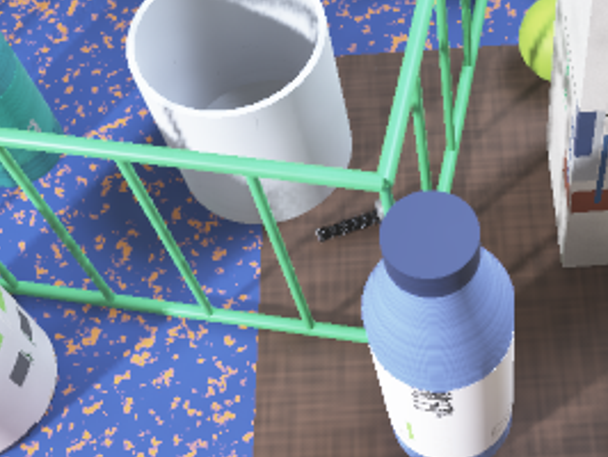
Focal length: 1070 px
Could you estimate how far the surface at (x=472, y=442) is from the camera?
Roughly 40.6 centimetres

How much more distant than the surface at (x=398, y=334) is the surface at (x=597, y=385)?
Roughly 10.5 centimetres

Depth of the surface at (x=67, y=300) from the viewer?
Roughly 50.2 centimetres

distance from the surface at (x=472, y=442) to the surface at (x=341, y=325)?
Roughly 9.0 centimetres

Can you tell me which is farther away, the surface at (x=168, y=286) or the surface at (x=574, y=218)?
The surface at (x=168, y=286)

